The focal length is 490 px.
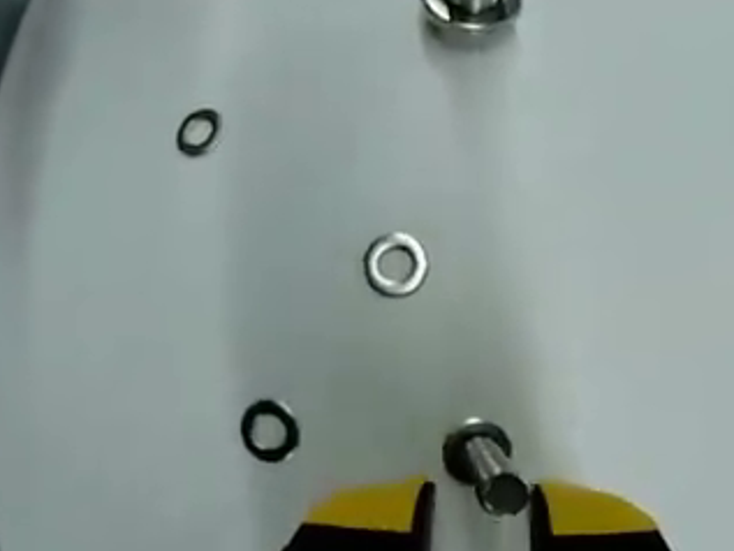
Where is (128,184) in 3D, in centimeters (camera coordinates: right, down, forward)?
(-9.2, -3.4, 16.9)

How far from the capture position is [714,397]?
125 mm

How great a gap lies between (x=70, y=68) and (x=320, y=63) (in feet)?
0.435

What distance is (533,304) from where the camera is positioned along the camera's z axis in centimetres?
14.1

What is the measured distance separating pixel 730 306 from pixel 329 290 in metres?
0.132

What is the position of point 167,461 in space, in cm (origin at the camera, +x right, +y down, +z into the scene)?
(-6.8, 6.1, 14.6)

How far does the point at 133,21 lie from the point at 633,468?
270mm

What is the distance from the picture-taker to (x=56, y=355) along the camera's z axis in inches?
6.30

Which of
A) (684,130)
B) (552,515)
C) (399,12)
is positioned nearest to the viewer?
(552,515)

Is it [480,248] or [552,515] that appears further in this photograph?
[480,248]

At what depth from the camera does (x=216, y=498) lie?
5.57 inches

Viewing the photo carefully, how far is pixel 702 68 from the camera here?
0.490 feet

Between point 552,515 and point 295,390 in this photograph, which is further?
point 295,390

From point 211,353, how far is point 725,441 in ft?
0.556

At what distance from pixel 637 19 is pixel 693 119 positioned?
0.050 metres

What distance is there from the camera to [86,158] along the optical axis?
17.6cm

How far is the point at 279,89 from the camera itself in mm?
168

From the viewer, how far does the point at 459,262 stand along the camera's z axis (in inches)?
5.76

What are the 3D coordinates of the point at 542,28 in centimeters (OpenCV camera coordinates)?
(6.3, -9.4, 16.1)

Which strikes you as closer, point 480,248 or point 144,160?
point 480,248

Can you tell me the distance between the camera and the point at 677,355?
0.130m

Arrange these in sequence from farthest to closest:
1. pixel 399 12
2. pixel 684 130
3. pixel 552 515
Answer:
1. pixel 399 12
2. pixel 684 130
3. pixel 552 515

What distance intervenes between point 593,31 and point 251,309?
16.1 centimetres
